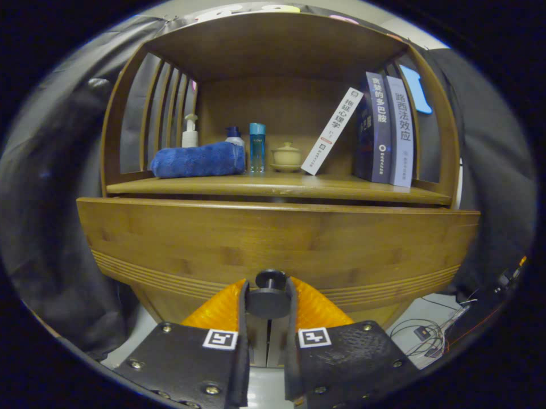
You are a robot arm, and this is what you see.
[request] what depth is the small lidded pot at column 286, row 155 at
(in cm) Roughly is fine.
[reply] Looks like 42 cm.
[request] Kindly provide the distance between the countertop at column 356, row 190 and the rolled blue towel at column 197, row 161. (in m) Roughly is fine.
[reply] Roughly 0.24 m in a straight line.
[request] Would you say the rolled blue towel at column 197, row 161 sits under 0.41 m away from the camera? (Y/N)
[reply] Y
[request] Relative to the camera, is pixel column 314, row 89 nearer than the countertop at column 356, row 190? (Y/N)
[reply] N
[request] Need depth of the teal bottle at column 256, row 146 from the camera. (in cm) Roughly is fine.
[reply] Somewhere near 44 cm.
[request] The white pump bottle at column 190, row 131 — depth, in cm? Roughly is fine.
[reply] About 42 cm from the camera.
